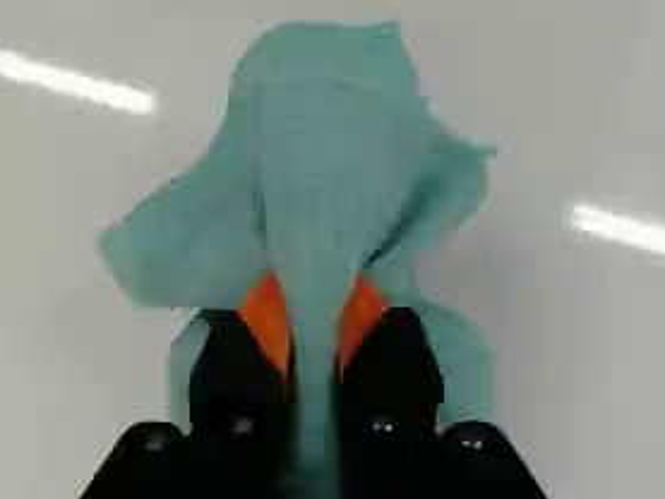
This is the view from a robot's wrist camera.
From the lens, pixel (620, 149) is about 321 mm away.
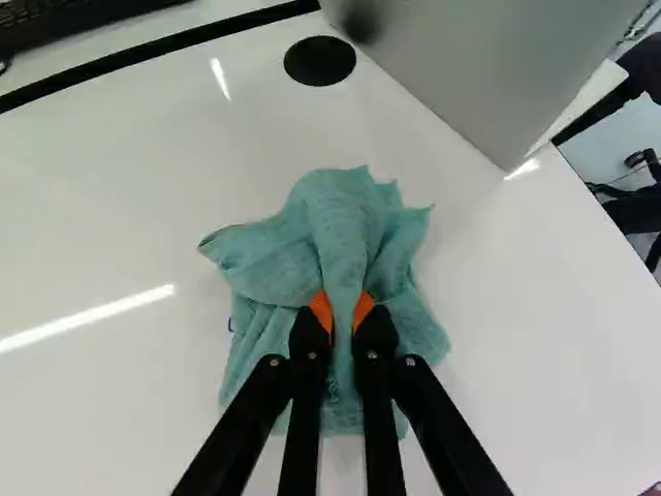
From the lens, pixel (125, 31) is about 322 mm away.
